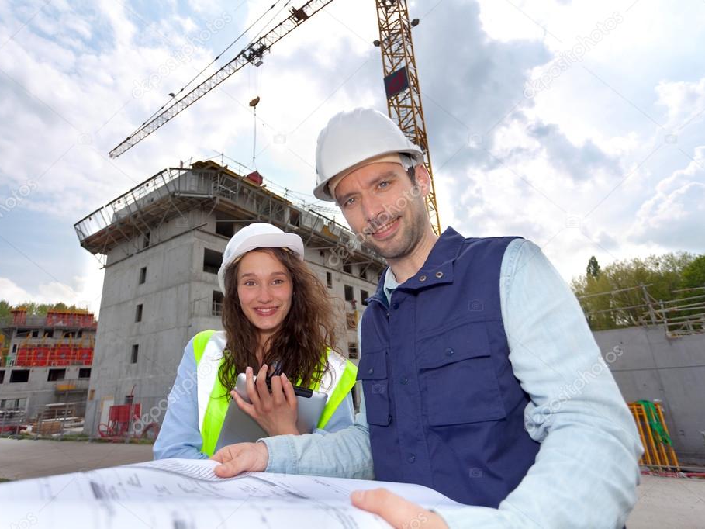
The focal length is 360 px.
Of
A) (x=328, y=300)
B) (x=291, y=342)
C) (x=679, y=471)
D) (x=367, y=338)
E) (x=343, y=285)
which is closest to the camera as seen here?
(x=367, y=338)

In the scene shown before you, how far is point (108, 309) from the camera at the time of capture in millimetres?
20481

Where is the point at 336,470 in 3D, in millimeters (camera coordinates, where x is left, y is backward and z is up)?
(60, -1366, -773)

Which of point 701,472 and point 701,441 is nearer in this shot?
point 701,472

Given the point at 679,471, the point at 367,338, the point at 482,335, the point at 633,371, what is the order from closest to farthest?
the point at 482,335
the point at 367,338
the point at 679,471
the point at 633,371

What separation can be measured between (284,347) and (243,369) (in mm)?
295

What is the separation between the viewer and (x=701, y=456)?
11.1 meters

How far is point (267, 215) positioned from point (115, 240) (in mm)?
9699

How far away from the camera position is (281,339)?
234 centimetres

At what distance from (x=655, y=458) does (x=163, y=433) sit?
11848 millimetres

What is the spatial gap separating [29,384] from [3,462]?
32190 millimetres

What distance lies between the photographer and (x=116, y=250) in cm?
2210

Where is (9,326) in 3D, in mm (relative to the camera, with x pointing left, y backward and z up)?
(37386, -38013, -6802)

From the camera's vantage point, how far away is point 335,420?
2062mm

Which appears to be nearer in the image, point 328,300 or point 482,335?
point 482,335

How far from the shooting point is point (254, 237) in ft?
7.58

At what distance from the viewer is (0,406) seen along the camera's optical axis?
3181 centimetres

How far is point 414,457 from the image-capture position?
1236 mm

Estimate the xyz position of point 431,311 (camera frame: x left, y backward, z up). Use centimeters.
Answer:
(-28, -132, -17)

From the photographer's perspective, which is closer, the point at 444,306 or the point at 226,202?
the point at 444,306

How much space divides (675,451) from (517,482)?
1479 centimetres

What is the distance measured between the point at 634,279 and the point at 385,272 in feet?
129

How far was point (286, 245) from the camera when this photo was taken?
8.10 feet
